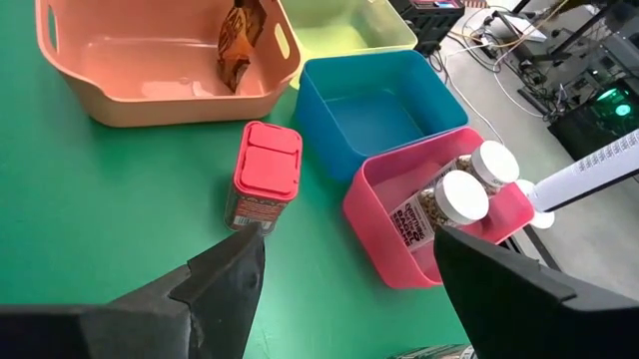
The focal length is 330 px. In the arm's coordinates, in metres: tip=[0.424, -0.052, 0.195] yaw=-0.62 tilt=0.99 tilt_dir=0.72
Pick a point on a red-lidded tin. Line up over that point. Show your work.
Red-lidded tin: at (265, 184)
Spot straight below the gripper: (258, 329)
Error right in the picture: about -0.019 m (measured parallel to the ground, though from here the point appears right of the landing spot)
Error up in the picture: about 0.082 m
Picture right, in the arm's axes = (cos(yaw), sin(yaw)) = (cos(-0.62), sin(-0.62)) = (0.814, -0.581)
Picture up, in the arm's axes = (-sin(yaw), cos(yaw)) = (0.581, 0.814)
Move = error right * picture right + error up * picture up = -0.019 * (0.814, -0.581) + 0.082 * (0.581, 0.814) = (0.032, 0.078) m
New position = tip + move = (0.424, -0.052) + (0.032, 0.078) = (0.456, 0.026) m
Length of the move = sqrt(0.032^2 + 0.078^2) = 0.084 m
Already lined up (within 0.02 m)? 0.084 >= 0.02, so no
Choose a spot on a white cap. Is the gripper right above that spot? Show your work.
White cap: at (460, 192)
Spot straight below the gripper: (258, 329)
Error right in the picture: about 0.134 m
Error up in the picture: about 0.093 m
Picture right, in the arm's axes = (cos(yaw), sin(yaw)) = (cos(-0.62), sin(-0.62)) = (0.814, -0.581)
Picture up, in the arm's axes = (-sin(yaw), cos(yaw)) = (0.581, 0.814)
Move = error right * picture right + error up * picture up = 0.134 * (0.814, -0.581) + 0.093 * (0.581, 0.814) = (0.163, -0.002) m
New position = tip + move = (0.424, -0.052) + (0.163, -0.002) = (0.587, -0.054) m
Length of the move = sqrt(0.163^2 + (-0.002)^2) = 0.163 m
Lined up (within 0.02 m)? 0.163 >= 0.02, so no
